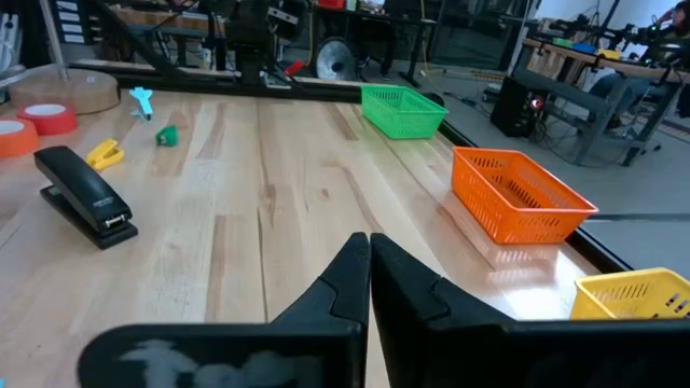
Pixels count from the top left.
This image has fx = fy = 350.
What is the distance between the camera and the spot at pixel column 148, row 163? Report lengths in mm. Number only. 439
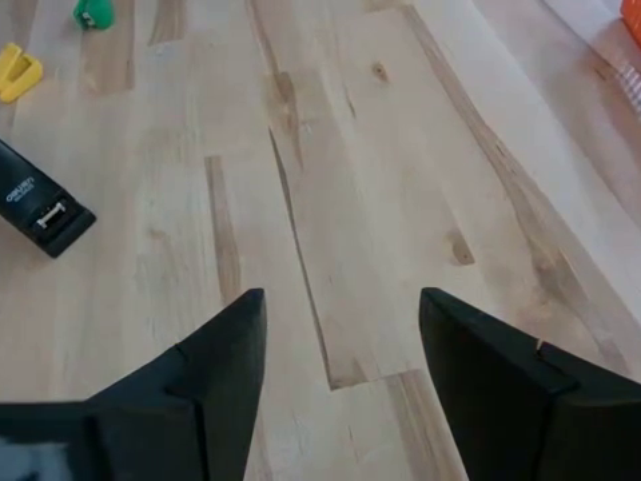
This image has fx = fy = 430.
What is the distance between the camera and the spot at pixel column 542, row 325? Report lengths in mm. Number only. 206
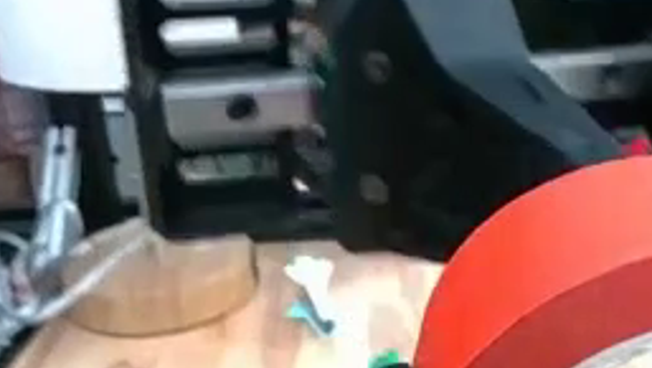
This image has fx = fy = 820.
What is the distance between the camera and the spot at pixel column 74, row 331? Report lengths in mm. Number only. 597
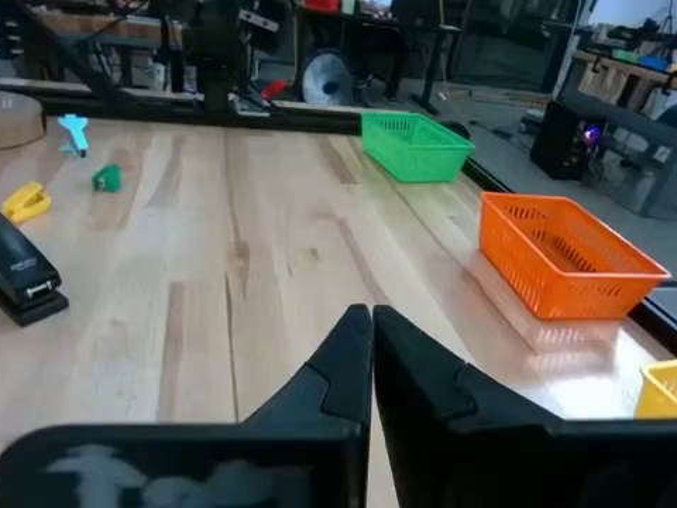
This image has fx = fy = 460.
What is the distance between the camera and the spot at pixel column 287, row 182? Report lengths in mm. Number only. 575
